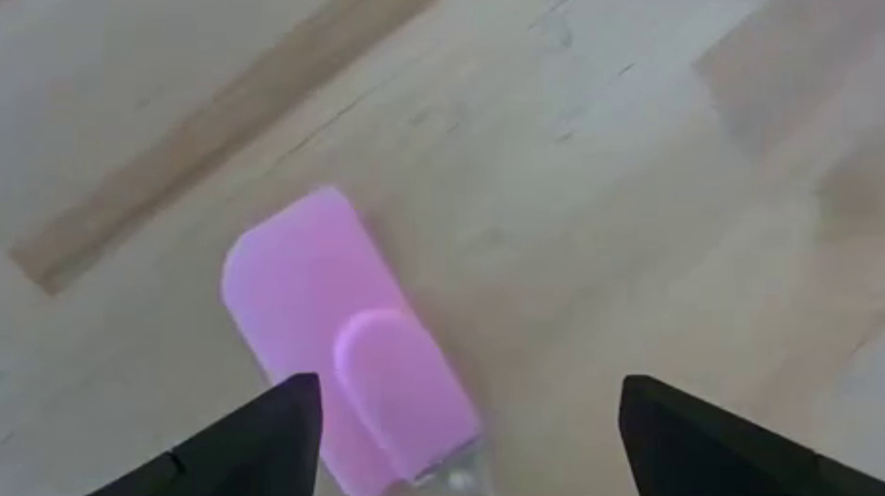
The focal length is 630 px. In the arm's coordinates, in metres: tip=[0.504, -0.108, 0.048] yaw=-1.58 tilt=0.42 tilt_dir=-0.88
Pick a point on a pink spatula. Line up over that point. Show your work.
Pink spatula: at (345, 333)
Going straight down, the gripper lands at: (432, 375)
Gap right in the picture ≈ -0.018 m
Gap up in the picture ≈ 0.010 m
Picture right, in the arm's axes = (cos(yaw), sin(yaw)) = (cos(-1.58), sin(-1.58)) = (-0.009, -1.000)
Picture up, in the arm's axes = (-sin(yaw), cos(yaw)) = (1.000, -0.009)
Move = gap right · picture right + gap up · picture up = -0.018 · (-0.009, -1.000) + 0.010 · (1.000, -0.009) = (0.010, 0.018) m
Target = tip + move = (0.504, -0.108) + (0.010, 0.018) = (0.514, -0.090) m
Distance to move = √(0.010² + 0.018²) = 0.021 m
Lined up before moving (within 0.02 m)? 0.021 ≥ 0.02, so no
